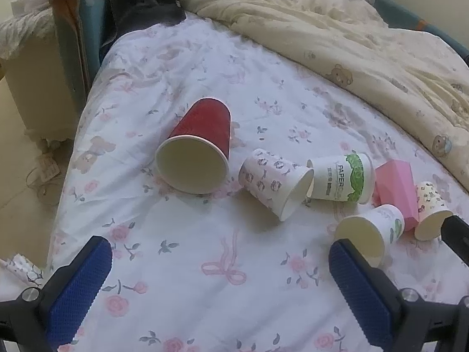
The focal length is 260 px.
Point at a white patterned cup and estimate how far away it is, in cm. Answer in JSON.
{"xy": [275, 179], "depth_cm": 27.4}
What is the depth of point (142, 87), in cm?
44.0
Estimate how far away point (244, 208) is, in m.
0.306
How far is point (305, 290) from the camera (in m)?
0.243
